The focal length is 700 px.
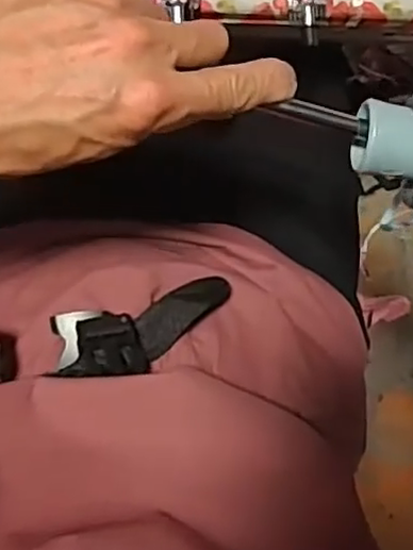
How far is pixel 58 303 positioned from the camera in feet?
1.483

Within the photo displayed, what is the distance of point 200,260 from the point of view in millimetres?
520

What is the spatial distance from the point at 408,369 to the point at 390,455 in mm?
159

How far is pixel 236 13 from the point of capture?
53.6 cm

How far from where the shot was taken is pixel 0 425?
0.363 m

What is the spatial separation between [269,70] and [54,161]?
0.101 meters

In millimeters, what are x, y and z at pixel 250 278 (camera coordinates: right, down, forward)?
(34, 0, 522)

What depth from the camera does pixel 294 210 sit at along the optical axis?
2.030 ft

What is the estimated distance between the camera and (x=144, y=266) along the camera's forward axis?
18.40 inches

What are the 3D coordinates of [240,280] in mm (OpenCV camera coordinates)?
(26, 2, 515)

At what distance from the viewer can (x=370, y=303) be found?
4.219ft

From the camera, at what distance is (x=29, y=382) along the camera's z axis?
1.249 feet

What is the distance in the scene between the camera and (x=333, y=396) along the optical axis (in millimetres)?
496

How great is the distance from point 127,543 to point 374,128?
0.209m

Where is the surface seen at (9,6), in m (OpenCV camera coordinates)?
(-0.077, -0.106, 0.277)
